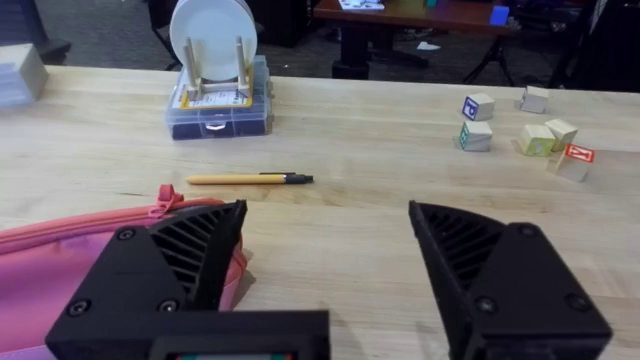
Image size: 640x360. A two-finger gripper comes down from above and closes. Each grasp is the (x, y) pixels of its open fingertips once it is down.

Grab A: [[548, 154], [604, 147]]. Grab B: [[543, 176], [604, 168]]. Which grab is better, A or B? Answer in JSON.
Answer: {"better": "B", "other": "slips"}

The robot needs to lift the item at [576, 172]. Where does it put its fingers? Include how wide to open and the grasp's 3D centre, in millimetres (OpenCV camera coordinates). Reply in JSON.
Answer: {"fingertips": [[547, 159], [595, 177]], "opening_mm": 54, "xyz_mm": [304, -8, 450]}

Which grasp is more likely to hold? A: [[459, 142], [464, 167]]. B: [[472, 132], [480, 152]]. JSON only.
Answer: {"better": "B", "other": "finger_hits_object"}

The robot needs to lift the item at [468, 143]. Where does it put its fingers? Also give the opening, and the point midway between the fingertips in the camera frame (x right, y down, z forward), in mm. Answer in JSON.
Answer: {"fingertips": [[459, 127], [470, 157]], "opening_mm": 69, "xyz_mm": [187, -45, 489]}

